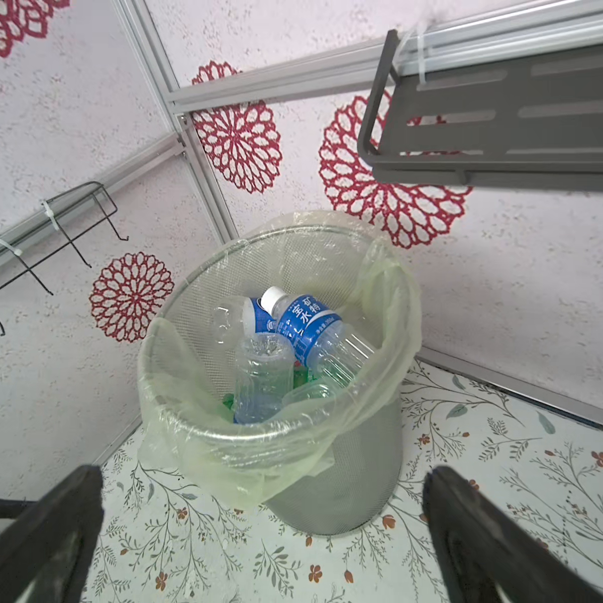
Q: quick check: the capped bottle near (x=312, y=325) left or right of the tool tip
A: right
Q: What's the along-axis gap between the gripper tips and the bare bottle near (x=258, y=375), in mm? Number only.
A: 209
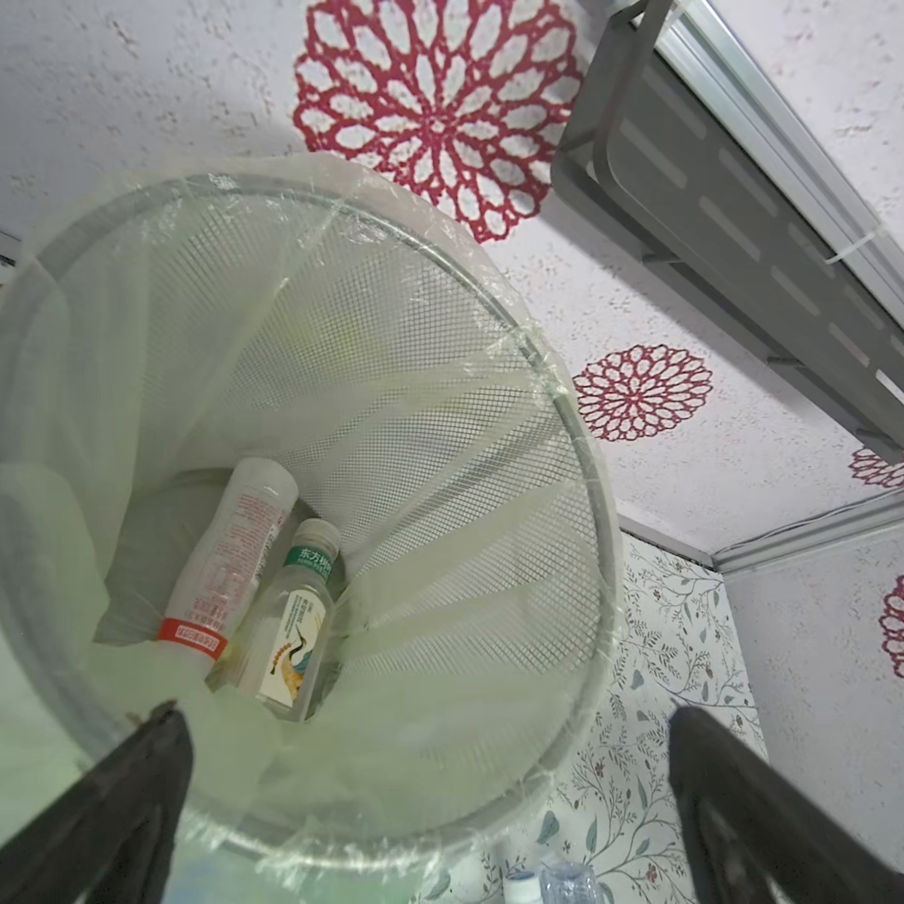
Q: quick check: the green cap near (x=316, y=546) left or right of the tool tip
A: left
Q: What's the along-axis gap between the gripper tips and the green cap near (x=316, y=546), in mm? Number only.
A: 289
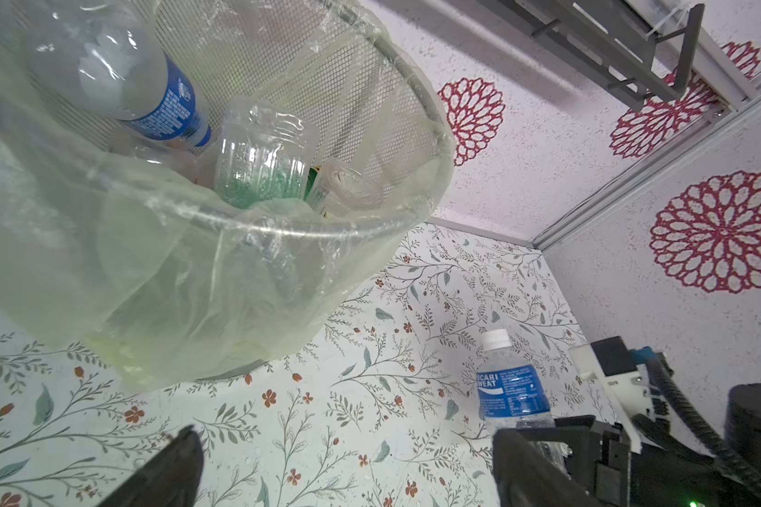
Q: quick check: the bin near (x=271, y=233) left or right of the tool tip
A: left
Q: What's the along-axis gap between the gripper tips and the bin near (x=271, y=233), in mm? Number only.
A: 45
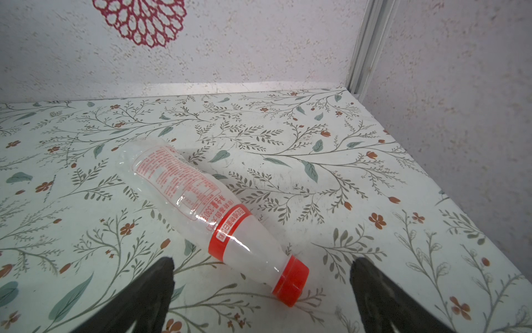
Q: quick check: the red-capped bottle near (x=224, y=219) left or right of the tool tip
A: left
Q: What's the along-axis gap between the gripper tips and the red-capped bottle near (x=224, y=219), in mm? Number only.
A: 53
